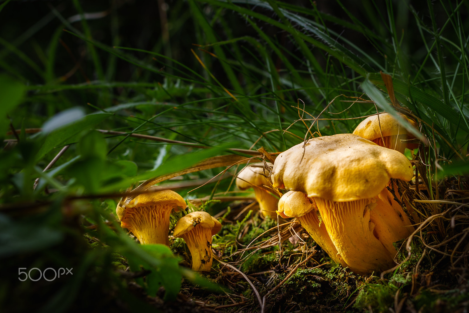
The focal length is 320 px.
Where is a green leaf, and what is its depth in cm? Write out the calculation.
Position in the image: (69, 132)
Opposite edges: (35, 156), (110, 114)
Size in the image = sqrt((110 - 35)^2 + (156 - 114)^2) = 86 px
Physical size: about 3.7 cm
Depth = focal length * physical size / size in the image = 320 * 3.7 / 86 = 13.8 cm
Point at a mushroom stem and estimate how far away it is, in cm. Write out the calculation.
Position in the image: (354, 234)
Opposite edges: (318, 197), (379, 269)
Size in the image = sqrt((379 - 318)^2 + (269 - 197)^2) = 94 px
Physical size: about 4.3 cm
Depth = focal length * physical size / size in the image = 320 * 4.3 / 94 = 14.6 cm
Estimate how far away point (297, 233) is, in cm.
19.0
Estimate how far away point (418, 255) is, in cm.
13.8
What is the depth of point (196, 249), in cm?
17.5
